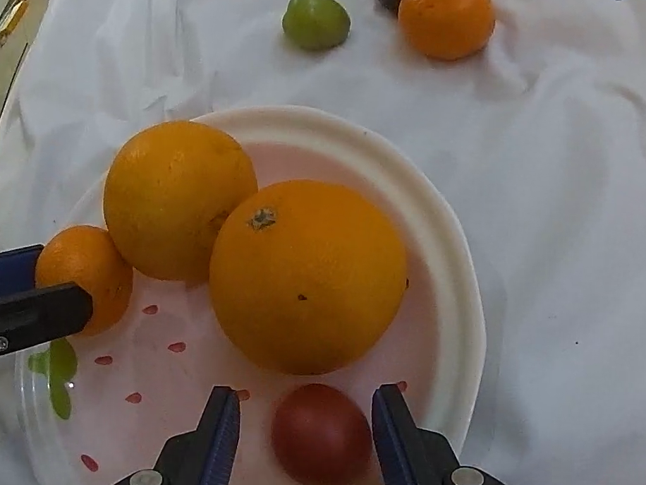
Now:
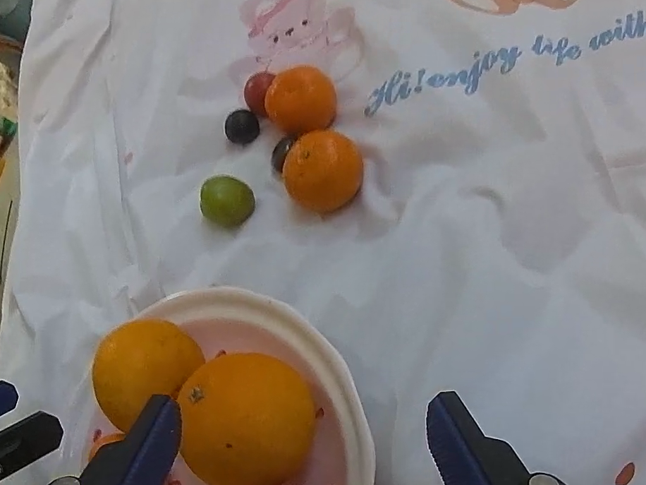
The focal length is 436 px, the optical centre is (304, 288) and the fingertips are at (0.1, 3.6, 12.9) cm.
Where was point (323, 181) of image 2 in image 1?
[449, 23]
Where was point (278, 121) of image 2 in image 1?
out of view
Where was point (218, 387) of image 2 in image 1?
[298, 214]
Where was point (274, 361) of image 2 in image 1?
[368, 205]
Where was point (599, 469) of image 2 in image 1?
out of view
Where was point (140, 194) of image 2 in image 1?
[201, 8]
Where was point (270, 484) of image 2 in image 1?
[323, 367]
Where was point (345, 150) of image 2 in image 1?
out of view
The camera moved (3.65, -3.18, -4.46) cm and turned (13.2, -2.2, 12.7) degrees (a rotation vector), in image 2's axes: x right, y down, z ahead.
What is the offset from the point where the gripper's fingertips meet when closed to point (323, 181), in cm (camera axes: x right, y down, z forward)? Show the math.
Match in image 1: (449, 23)
Lens distortion: too large to triangulate
Depth ≈ 21.5 cm
Right of the camera = (x − centre x) × depth ÷ focal length = (323 − 304) × 21.5 ÷ 436 = 0.9 cm
Down from the camera = (y − centre y) × depth ÷ focal length = (181 − 288) × 21.5 ÷ 436 = -5.3 cm
From the fingertips = (right, down, depth) − fingertips = (0.9, -5.3, 21.5) − (0.1, 3.6, 12.9) = (0.8, -8.9, 8.6) cm
Is that point where the fingertips would close? no
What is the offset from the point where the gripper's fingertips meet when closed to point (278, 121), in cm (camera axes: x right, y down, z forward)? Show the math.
Match in image 1: out of view, so can't triangulate
Depth ≈ 24.6 cm
Right of the camera ≈ -1.6 cm
Down from the camera ≈ -9.9 cm
From the fingertips = (right, down, depth) − fingertips = (-1.6, -9.9, 24.6) − (0.1, 3.6, 12.9) = (-1.7, -13.5, 11.7) cm
Is that point where the fingertips would close? no
